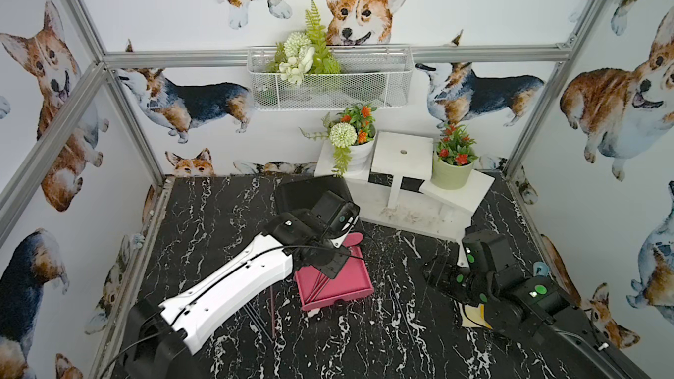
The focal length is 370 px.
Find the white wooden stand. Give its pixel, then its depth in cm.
(398, 190), 107.6 cm
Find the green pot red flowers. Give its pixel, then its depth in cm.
(454, 157), 91.1 cm
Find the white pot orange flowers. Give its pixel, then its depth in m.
(350, 134), 0.882 m
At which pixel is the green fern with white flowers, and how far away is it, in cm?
(305, 52), 79.7 cm
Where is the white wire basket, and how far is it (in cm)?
(366, 71), 95.6 cm
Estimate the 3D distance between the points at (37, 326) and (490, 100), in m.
1.23
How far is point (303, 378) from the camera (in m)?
0.83
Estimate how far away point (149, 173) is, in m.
1.21
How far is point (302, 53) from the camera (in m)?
0.80
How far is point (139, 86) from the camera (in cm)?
101.5
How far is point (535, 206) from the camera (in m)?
1.17
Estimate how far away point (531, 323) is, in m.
0.52
